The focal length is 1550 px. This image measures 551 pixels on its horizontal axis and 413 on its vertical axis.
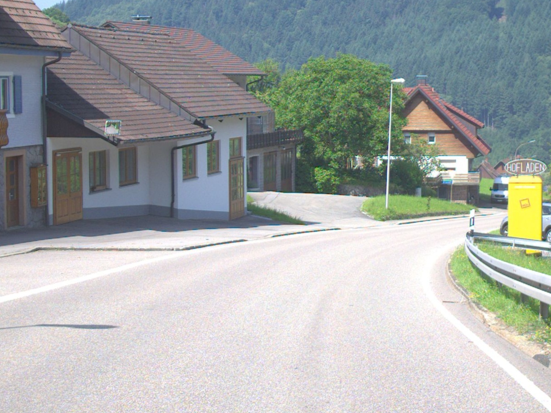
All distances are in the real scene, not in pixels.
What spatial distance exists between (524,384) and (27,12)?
40.1m

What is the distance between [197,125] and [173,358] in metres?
47.0

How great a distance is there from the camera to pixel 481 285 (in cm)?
2670

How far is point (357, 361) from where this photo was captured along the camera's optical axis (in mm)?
14227

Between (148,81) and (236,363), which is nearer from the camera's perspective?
(236,363)

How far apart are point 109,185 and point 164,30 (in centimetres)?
1780

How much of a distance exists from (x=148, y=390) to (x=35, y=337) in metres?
4.26

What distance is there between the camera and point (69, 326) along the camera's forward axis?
56.4ft

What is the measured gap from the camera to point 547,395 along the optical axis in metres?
12.0

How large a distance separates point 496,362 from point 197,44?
208ft

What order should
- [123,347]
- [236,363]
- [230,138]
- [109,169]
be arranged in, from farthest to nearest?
[230,138], [109,169], [123,347], [236,363]

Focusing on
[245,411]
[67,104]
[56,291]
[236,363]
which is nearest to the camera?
[245,411]

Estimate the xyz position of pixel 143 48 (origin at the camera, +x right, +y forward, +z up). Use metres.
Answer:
(-5.67, 66.67, 6.71)

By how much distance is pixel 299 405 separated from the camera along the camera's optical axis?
11098mm

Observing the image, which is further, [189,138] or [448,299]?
[189,138]

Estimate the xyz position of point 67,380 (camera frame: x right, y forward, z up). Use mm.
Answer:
(-1642, 12303, -1366)

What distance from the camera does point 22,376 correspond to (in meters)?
12.6

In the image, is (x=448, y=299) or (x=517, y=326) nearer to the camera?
(x=517, y=326)

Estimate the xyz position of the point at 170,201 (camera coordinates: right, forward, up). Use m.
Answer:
(-4.39, 64.94, 0.21)

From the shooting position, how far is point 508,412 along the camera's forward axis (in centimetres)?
1101

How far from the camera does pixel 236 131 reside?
2823 inches

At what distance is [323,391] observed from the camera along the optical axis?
1198 cm

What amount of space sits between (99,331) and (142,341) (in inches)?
46.6
